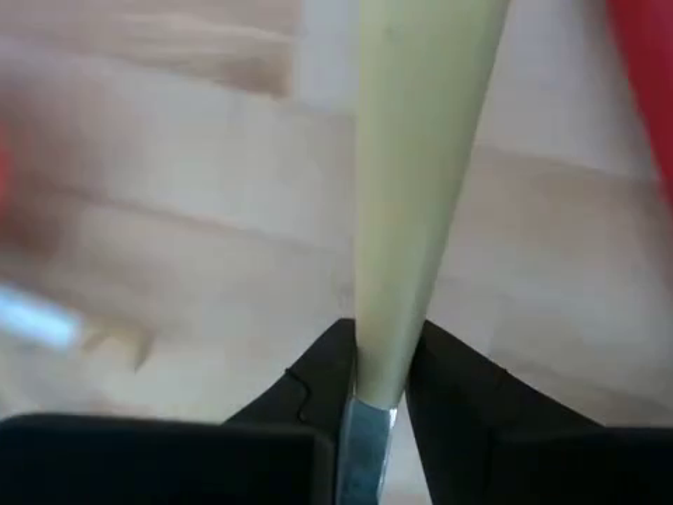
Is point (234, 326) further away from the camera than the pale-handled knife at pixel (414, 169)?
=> yes
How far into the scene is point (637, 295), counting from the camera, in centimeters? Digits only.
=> 13.7
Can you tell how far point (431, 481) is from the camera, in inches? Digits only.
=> 3.2
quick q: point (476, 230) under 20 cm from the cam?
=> yes
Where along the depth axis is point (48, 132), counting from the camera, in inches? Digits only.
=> 6.1
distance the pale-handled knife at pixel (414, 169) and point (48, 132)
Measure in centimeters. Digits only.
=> 14.6
